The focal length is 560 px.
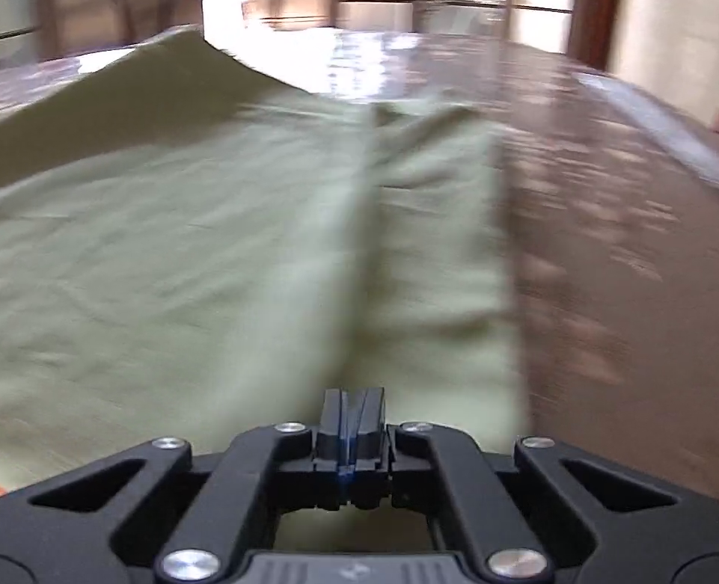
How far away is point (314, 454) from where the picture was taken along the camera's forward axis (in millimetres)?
100

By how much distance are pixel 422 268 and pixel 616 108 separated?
0.40 meters

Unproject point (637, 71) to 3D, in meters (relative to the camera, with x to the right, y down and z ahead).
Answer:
(1.223, -0.957, 2.087)

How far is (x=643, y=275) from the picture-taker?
31.6 centimetres

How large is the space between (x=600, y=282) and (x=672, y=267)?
65 millimetres

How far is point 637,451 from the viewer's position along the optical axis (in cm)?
21.8

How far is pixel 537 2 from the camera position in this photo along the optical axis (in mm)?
2265

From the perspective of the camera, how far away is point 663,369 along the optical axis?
25.5 cm

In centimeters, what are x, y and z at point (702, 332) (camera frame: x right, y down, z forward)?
(19.7, 2.5, 27.6)

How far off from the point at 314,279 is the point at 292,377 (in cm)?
6.9

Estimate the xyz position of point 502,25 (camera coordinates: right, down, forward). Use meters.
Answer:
(0.664, -1.226, 2.311)

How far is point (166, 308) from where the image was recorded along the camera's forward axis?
279 millimetres

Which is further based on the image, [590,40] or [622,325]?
[590,40]

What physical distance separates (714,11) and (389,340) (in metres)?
2.08

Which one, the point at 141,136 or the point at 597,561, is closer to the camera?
the point at 597,561

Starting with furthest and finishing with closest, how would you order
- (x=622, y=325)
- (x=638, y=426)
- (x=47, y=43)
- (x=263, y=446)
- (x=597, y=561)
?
(x=47, y=43) → (x=622, y=325) → (x=638, y=426) → (x=263, y=446) → (x=597, y=561)

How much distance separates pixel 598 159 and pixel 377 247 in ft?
0.82

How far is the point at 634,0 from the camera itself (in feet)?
6.58

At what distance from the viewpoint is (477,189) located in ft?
1.10

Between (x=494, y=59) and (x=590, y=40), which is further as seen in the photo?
(x=590, y=40)

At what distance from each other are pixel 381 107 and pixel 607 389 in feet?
1.05

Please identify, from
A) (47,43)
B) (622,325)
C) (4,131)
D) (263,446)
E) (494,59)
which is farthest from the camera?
(47,43)

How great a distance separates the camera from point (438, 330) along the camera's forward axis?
0.842 feet
